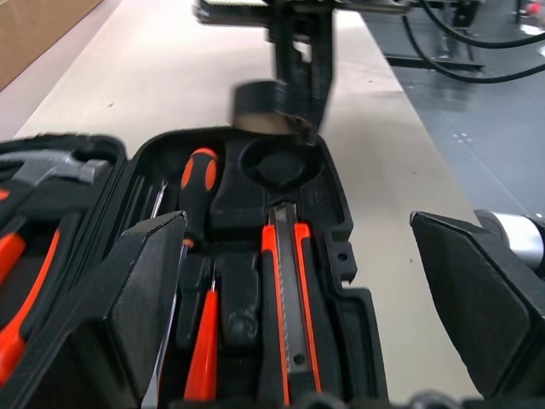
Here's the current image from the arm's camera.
Query: Tell me the distance from the camera to the surface at (199, 13). I need it in inches.
Result: About 7.2 inches
Query: At what distance from the camera does the surface at (118, 187) appear, in inches?
Result: About 8.7 inches
Query: What's the z-distance of the surface at (192, 191) from the camera, in inches?
Result: About 8.5 inches
Query: The surface at (334, 169) or the surface at (461, 336): which one is nearer the camera?
Result: The surface at (461, 336)
